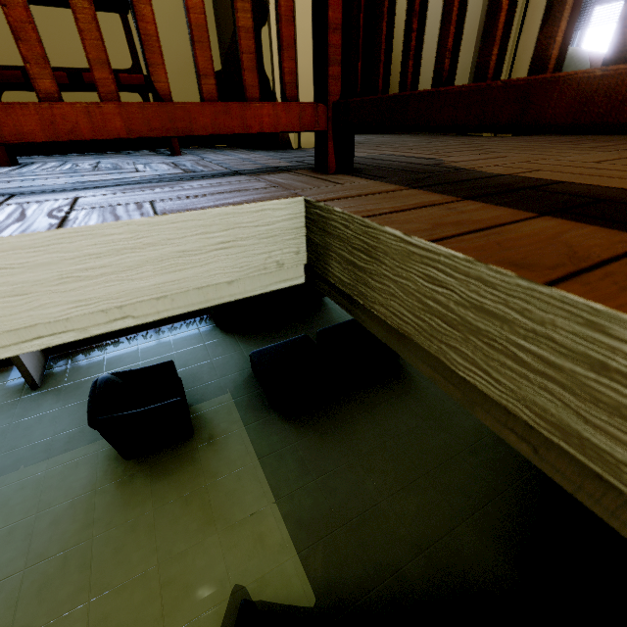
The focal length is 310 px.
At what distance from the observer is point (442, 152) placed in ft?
4.71

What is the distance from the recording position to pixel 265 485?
10.5 feet

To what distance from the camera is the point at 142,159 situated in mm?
1530

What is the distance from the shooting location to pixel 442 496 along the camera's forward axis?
3.05 m

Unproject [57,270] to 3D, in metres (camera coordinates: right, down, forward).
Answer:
(-0.42, -0.07, 0.52)

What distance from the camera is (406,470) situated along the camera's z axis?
3.28 meters

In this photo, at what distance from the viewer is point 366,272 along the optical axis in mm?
530

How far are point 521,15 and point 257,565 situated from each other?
464 cm

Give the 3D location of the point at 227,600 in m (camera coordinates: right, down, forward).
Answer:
(-0.66, 2.22, 2.43)

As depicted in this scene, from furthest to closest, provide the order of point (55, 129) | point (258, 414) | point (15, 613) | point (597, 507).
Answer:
point (258, 414)
point (15, 613)
point (55, 129)
point (597, 507)

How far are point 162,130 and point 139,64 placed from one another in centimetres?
184

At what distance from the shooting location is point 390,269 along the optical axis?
0.47 metres

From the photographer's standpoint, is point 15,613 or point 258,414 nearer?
point 15,613

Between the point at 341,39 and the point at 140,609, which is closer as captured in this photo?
the point at 341,39

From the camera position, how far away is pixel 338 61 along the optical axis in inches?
31.5

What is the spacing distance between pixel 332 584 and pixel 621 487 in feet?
9.80

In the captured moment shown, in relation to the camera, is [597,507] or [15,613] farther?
[15,613]

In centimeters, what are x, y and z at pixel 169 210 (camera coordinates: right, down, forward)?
(-27, -19, 58)

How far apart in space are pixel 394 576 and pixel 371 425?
1.47 m

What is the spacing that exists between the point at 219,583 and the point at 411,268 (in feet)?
10.4

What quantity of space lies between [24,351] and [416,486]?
11.3 ft

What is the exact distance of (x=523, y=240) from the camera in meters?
0.39

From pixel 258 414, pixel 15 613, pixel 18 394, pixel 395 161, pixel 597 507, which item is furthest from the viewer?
pixel 18 394
